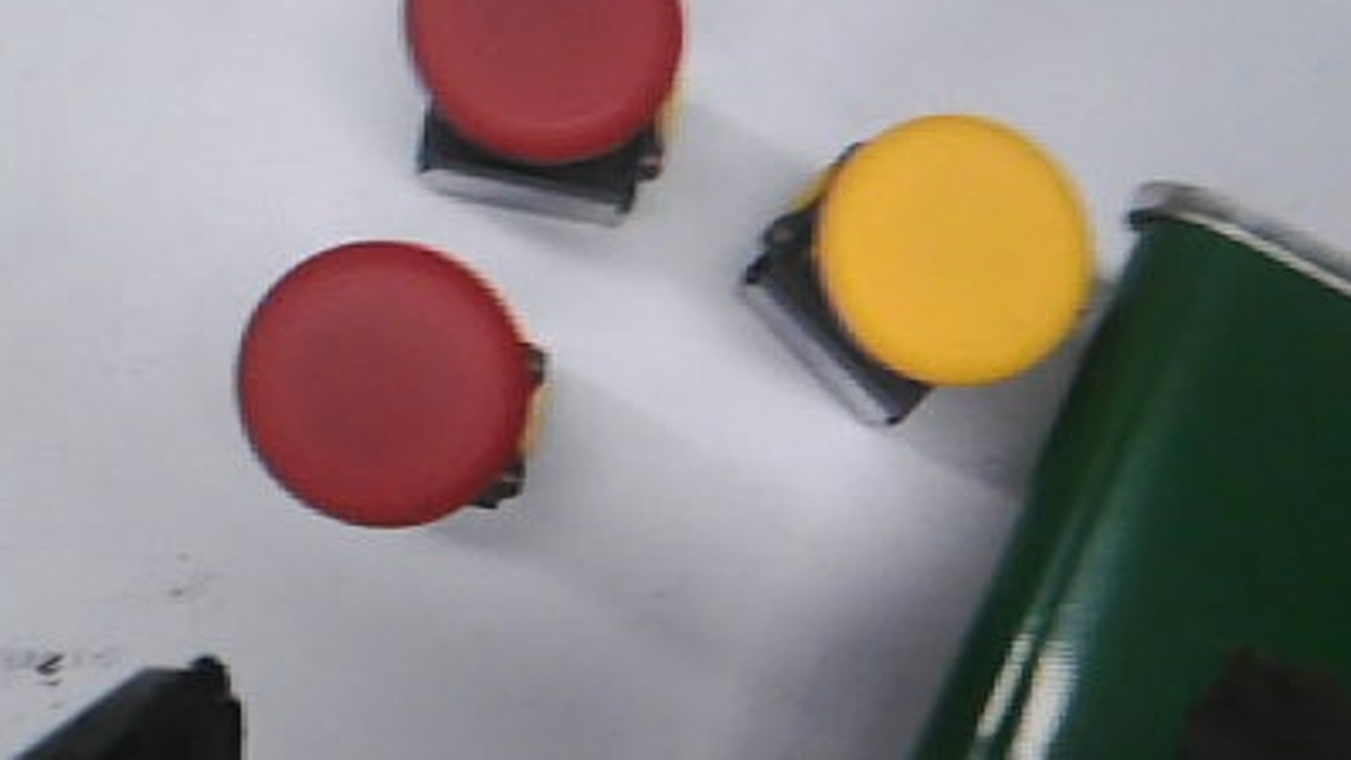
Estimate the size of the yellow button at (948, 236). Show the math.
True size ~ 3.8 cm
Opposite edges: (894, 128), (1015, 371)
Size in the image = sqrt((1015 - 894)**2 + (371 - 128)**2) = 271 px
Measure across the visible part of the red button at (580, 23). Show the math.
True size ~ 3.7 cm
Opposite edges: (405, 23), (680, 23)
Size in the image = 680 - 405 = 275 px
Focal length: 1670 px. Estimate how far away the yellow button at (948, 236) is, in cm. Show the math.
Distance from the camera = focal length * true size / size in the image = 1670 * 3.8 / 271 = 23.4 cm
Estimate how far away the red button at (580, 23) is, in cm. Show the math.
Distance from the camera = focal length * true size / size in the image = 1670 * 3.7 / 275 = 22.5 cm
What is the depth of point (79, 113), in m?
0.29
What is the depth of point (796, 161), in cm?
30.8
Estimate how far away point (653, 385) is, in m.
0.30
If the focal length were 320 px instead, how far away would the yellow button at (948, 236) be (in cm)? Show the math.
Distance from the camera = focal length * true size / size in the image = 320 * 3.8 / 271 = 4.5 cm
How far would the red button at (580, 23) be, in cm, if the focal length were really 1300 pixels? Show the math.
Distance from the camera = focal length * true size / size in the image = 1300 * 3.7 / 275 = 17.5 cm
